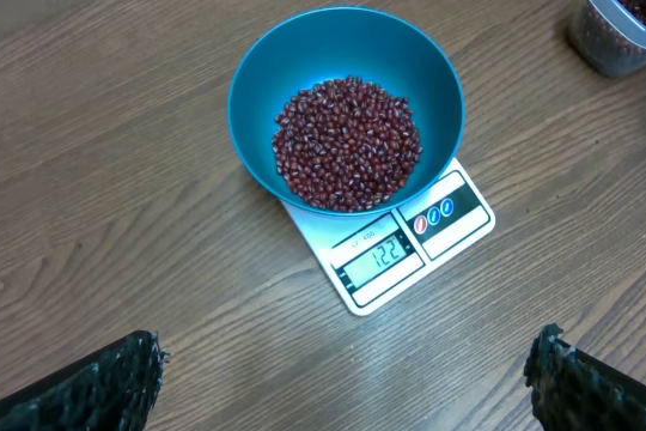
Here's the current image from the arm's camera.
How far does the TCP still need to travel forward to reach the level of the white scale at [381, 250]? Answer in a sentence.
Only counting the approach direction, the white scale is forward of the fingertip plane by 21.4 centimetres.
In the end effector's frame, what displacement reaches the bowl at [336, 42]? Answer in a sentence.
In the end effector's own frame, reaching the bowl takes a move of 1.1 centimetres left, 6.0 centimetres up and 28.2 centimetres forward.
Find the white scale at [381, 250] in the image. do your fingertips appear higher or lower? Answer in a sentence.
In the image, the fingertips appear lower than the white scale at [381, 250].
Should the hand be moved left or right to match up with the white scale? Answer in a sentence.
For alignment with the white scale, the direction of travel is right.
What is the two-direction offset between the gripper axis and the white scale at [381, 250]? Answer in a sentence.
The alignment correction needed for the white scale at [381, 250] in the gripper frame is 2.7 centimetres right and 10.0 centimetres down.
